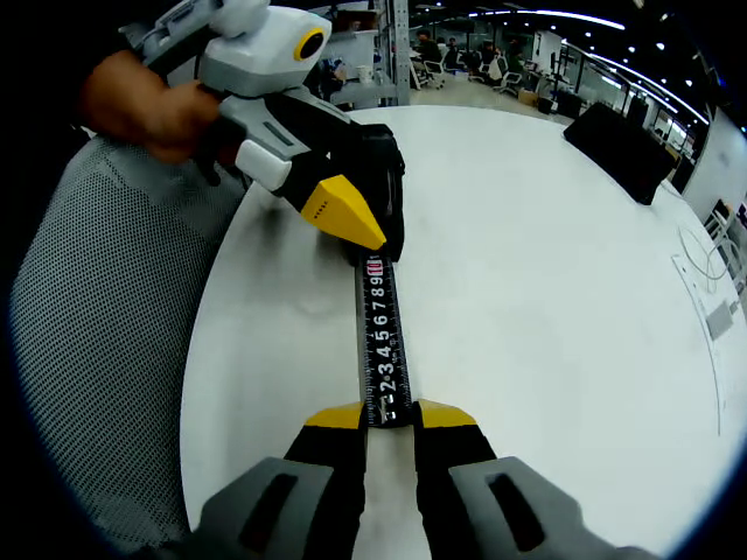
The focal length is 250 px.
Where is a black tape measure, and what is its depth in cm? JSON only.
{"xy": [388, 397], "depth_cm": 11.6}
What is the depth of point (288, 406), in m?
0.13
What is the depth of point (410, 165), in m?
0.26
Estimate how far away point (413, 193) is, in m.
0.23
